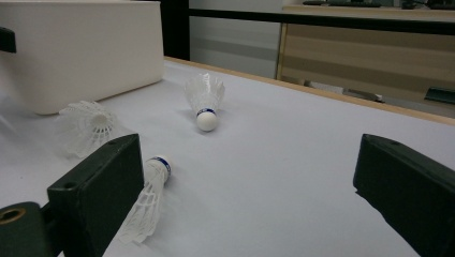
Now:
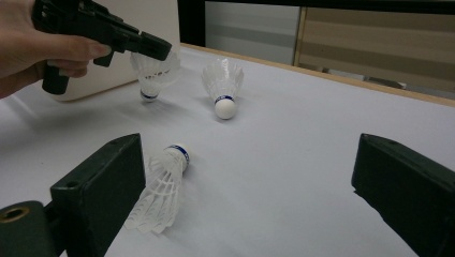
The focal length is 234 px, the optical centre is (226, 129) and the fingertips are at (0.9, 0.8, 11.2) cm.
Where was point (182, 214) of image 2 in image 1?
[164, 224]
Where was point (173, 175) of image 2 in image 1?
[154, 186]
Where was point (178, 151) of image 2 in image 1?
[160, 163]
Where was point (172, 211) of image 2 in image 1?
[153, 221]
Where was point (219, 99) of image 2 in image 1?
[201, 111]
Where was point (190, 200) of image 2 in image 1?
[172, 210]
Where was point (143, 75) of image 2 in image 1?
[126, 88]
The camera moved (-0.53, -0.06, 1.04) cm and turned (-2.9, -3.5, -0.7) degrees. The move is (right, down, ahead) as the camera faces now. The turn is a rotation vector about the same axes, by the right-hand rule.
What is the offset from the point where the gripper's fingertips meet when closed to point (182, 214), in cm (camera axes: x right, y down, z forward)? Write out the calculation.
In image 1: (164, 224)
Lens distortion: small
With the camera's turn undone = (164, 224) rotated by (2.9, 3.5, 0.7) degrees = (179, 209)
Disparity in y = 209 - 214 = -5 px, too small to triangulate
Depth ≈ 17.6 cm
Right of the camera = (x - centre x) × depth / focal length = (182 - 226) × 17.6 / 234 = -3.3 cm
Down from the camera = (y - centre y) × depth / focal length = (214 - 129) × 17.6 / 234 = 6.4 cm
Offset = (right, down, depth) - fingertips = (-3.3, 6.4, 17.6) - (0.9, 0.8, 11.2) = (-4.2, 5.6, 6.4) cm
Between the fingers? no
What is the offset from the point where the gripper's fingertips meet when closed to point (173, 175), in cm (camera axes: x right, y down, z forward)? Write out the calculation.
In image 1: (154, 186)
Lens distortion: small
With the camera's turn undone = (154, 186) rotated by (2.9, 3.5, 0.7) degrees = (169, 172)
Disparity in x = 169 - 173 = -4 px, too small to triangulate
Depth ≈ 19.0 cm
Right of the camera = (x - centre x) × depth / focal length = (173 - 226) × 19.0 / 234 = -4.3 cm
Down from the camera = (y - centre y) × depth / focal length = (175 - 129) × 19.0 / 234 = 3.7 cm
Offset = (right, down, depth) - fingertips = (-4.3, 3.7, 19.0) - (0.9, 0.8, 11.2) = (-5.2, 2.9, 7.8) cm
Between the fingers? no
